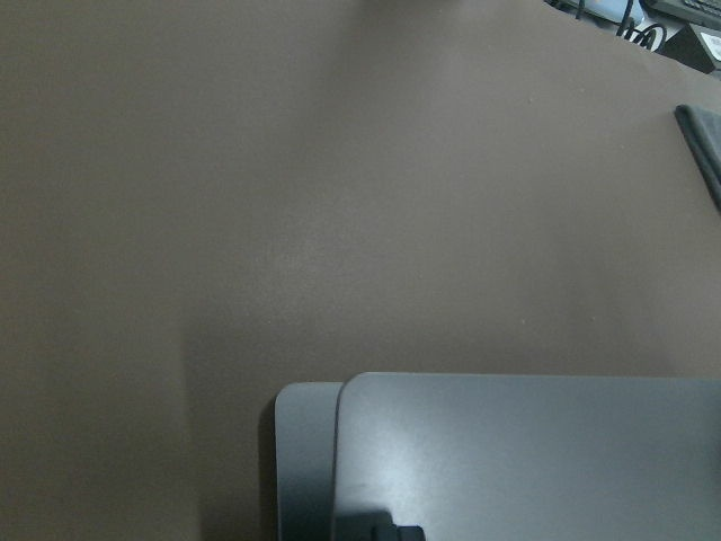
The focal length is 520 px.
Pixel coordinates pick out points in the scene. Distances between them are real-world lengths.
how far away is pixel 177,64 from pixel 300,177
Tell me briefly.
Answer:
I get 7.9 centimeters.
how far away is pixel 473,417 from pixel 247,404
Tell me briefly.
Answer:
I get 10.5 centimeters.
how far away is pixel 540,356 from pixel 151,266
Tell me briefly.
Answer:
I get 20.8 centimeters.
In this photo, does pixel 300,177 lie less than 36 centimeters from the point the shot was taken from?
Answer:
Yes.
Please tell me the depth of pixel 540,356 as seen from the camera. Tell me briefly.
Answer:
Depth: 29.4 centimeters.
